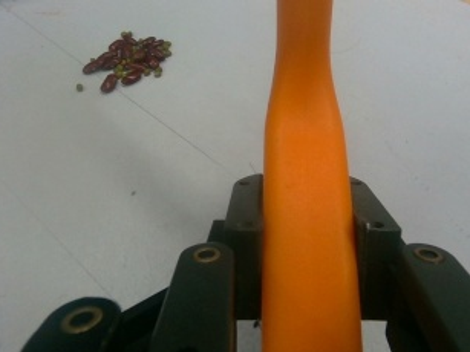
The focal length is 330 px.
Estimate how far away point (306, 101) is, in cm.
10.4
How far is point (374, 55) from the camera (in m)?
0.27
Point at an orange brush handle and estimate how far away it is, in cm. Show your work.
Location: (306, 130)
Edges: (262, 185), (349, 182)
Apparent size = sqrt((349 - 262)^2 + (185 - 182)^2) = 87 px
Real size ≈ 2.4 cm
Depth = focal length * real size / apparent size = 330 * 2.4 / 87 = 9.1 cm
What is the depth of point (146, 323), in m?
0.07
